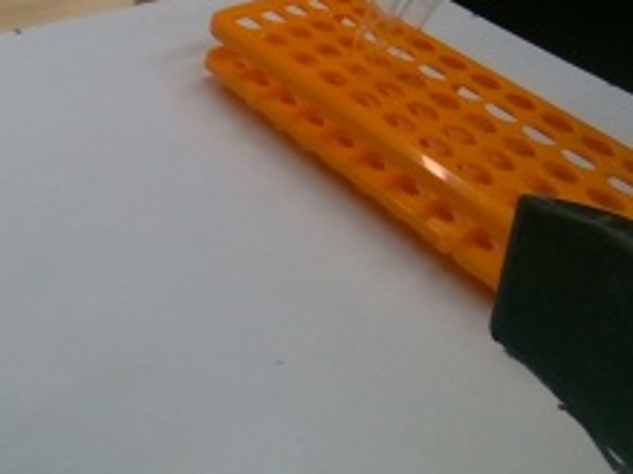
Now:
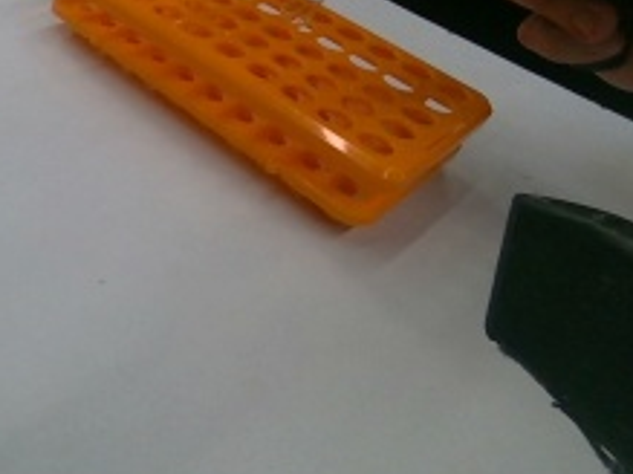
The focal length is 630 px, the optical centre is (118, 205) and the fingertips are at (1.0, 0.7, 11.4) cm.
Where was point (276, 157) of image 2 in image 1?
[446, 234]
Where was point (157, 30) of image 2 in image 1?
[317, 93]
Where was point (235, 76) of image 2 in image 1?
[400, 145]
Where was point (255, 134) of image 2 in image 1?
[422, 207]
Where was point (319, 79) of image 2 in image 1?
[493, 154]
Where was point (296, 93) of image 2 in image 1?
[468, 168]
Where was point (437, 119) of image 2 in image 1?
[629, 203]
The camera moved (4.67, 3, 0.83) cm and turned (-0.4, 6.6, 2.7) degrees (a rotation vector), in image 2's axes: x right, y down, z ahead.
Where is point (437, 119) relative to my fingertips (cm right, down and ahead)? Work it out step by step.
Same point in image 1: (629, 203)
Lens distortion: small
Corrected for the turn = (629, 203) rotated by (0.4, -6.6, -2.7) degrees = (518, 178)
Parallax in x = 518 - 437 = 81 px
Pixels from centre = 518 - 118 = 400 px
Depth = (focal length × move right - pixels from centre × move ahead) / parallax = (630 × 4.67 - 400 × 0.83) / 81 = (2942.1 - 332) / 81 = 2610.1 / 81 = 32.2 cm
Right of the camera ≈ 16.5 cm
Down from the camera ≈ -4.4 cm
From the fingertips = (right, down, depth) - fingertips = (16.5, -4.4, 32.2) - (1.0, 0.7, 11.4) = (15.5, -5.1, 20.8) cm
Between the fingers? no
